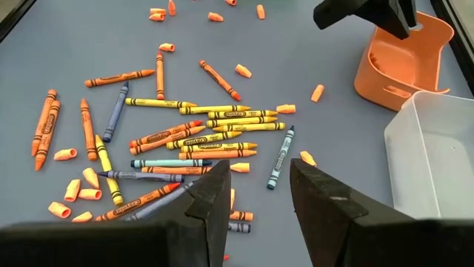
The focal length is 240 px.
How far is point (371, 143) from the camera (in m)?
0.313
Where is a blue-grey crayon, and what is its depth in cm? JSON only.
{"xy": [145, 176], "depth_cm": 26.6}
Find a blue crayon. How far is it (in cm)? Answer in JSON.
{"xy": [290, 133], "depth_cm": 30.6}
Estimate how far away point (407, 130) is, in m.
0.268
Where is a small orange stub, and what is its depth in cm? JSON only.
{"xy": [56, 208], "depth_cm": 24.4}
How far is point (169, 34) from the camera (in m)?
0.385
